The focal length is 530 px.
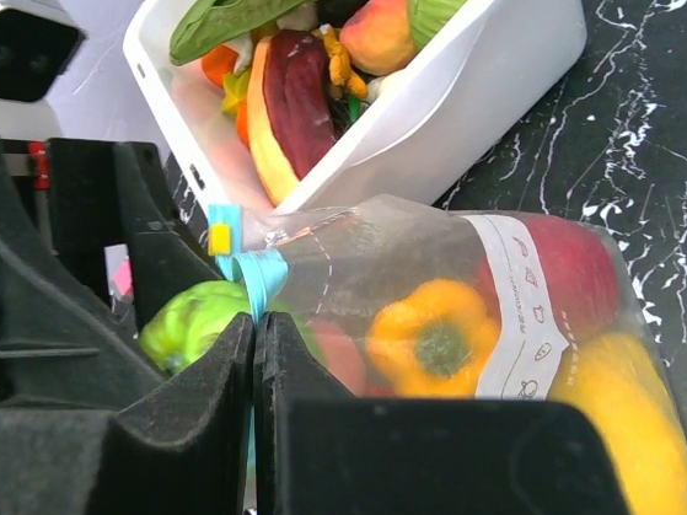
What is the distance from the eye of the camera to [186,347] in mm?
176

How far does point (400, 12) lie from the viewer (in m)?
0.465

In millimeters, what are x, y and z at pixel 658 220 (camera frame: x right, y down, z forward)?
(200, -24, 363)

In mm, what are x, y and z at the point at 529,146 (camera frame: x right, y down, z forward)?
(143, -86, 431)

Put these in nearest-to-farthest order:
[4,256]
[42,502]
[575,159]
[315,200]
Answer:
1. [42,502]
2. [4,256]
3. [315,200]
4. [575,159]

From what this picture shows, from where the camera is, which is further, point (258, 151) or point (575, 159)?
point (258, 151)

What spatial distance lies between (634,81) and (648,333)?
0.183 m

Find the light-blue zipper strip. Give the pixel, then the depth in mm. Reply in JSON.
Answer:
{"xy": [256, 278], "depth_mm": 147}

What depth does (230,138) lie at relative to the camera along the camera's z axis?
52.6 centimetres

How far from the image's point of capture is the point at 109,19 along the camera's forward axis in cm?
67.0

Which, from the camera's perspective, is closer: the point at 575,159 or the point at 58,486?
the point at 58,486

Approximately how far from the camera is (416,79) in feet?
1.081

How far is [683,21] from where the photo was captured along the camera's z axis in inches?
15.63

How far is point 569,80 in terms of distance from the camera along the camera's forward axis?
1.412 feet

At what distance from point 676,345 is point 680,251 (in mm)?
59

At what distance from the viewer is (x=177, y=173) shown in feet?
2.333

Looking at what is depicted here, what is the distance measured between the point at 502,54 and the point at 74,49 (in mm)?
265

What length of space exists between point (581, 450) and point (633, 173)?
397mm
